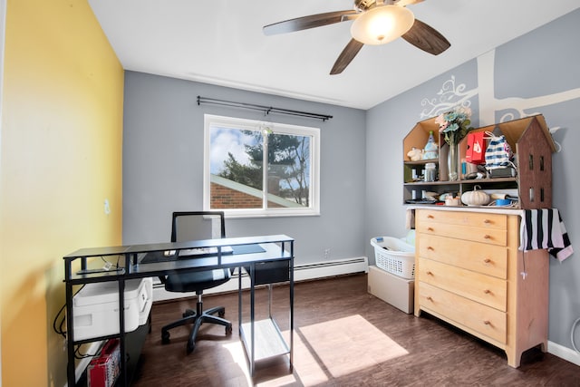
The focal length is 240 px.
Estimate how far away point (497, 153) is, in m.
1.887
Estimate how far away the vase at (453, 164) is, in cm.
226.4
